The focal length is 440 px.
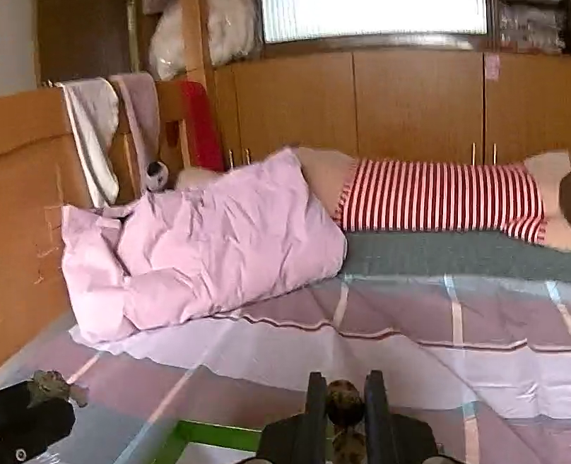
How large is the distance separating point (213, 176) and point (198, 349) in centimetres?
59.1

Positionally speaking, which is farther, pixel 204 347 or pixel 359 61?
pixel 359 61

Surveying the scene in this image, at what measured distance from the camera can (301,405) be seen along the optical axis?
0.520 meters

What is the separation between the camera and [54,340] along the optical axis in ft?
2.325

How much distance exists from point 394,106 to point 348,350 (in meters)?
0.840

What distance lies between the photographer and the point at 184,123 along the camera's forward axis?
1.233m

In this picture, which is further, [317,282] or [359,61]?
[359,61]

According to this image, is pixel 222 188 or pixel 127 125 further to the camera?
pixel 127 125

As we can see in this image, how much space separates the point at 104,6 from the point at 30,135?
84.70 inches

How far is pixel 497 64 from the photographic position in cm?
108.3

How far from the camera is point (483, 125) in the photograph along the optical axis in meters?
1.153

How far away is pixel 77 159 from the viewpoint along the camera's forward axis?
83.1 centimetres

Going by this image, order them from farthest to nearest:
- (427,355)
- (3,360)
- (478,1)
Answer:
(478,1) > (3,360) > (427,355)

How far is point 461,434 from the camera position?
0.423 m

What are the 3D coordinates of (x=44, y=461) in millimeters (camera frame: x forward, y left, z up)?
(445, 327, -282)

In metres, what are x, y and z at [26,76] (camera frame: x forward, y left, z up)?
(1.848, 1.347, 0.814)

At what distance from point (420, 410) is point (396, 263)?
44.5 centimetres

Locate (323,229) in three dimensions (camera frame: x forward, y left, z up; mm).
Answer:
(838, -72, 6)

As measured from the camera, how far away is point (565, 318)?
60.2cm

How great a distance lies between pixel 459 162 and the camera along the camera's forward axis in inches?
47.53

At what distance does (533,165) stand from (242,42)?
0.944m

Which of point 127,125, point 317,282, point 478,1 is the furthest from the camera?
point 478,1

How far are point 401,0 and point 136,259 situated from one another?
41.52 inches
